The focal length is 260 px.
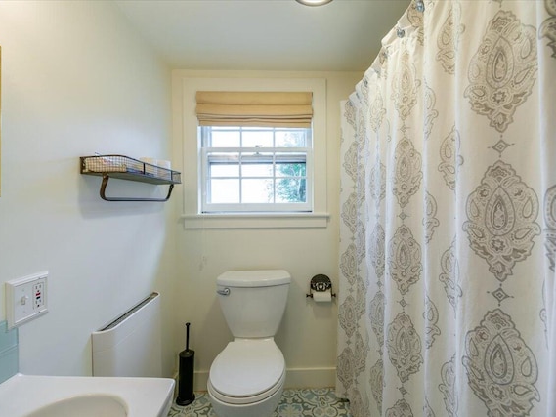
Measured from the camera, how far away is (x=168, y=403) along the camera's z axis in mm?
719

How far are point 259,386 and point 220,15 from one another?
1.80 m

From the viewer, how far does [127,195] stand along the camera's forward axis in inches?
52.1

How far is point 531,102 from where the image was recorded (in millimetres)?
498

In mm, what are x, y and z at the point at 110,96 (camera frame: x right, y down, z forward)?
(-741, -501, 1213)

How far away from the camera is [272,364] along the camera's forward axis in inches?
54.3

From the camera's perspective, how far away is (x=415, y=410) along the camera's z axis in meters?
0.86

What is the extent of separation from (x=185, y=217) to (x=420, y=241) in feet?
4.93

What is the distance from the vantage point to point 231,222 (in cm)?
186

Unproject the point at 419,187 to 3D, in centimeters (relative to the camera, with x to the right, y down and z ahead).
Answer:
(47, -7, 85)

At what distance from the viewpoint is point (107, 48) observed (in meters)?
1.21

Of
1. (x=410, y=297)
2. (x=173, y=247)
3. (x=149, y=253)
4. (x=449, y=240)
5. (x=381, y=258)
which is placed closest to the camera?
(x=449, y=240)

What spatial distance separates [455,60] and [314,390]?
2.04 meters

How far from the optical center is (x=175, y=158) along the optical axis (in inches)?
73.7

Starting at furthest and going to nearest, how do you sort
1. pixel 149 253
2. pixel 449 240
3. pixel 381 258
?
1. pixel 149 253
2. pixel 381 258
3. pixel 449 240

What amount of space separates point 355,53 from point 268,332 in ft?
6.04

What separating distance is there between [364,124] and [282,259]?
103 centimetres

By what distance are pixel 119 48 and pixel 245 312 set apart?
5.08 feet

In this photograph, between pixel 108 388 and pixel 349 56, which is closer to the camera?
pixel 108 388

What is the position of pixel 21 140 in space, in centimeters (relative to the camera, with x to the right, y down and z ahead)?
(-74, -20, 80)

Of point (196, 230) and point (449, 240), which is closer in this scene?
point (449, 240)

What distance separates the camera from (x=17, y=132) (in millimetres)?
782

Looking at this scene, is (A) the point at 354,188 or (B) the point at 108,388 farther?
(A) the point at 354,188
